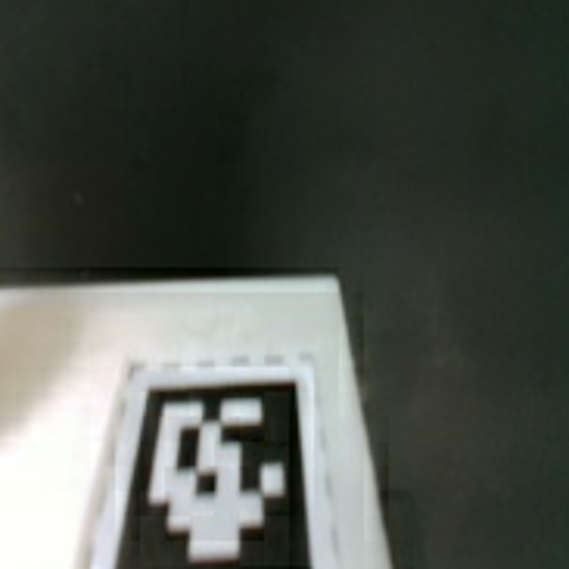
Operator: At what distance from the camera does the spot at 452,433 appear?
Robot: 15.4 cm.
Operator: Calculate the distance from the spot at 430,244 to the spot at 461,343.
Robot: 2.2 cm.
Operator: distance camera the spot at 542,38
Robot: 12.4 cm.
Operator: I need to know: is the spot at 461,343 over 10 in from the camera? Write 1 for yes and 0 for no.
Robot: 0
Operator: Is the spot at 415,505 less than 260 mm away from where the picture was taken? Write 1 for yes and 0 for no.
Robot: 1
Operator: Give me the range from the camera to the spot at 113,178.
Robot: 12.7 cm.
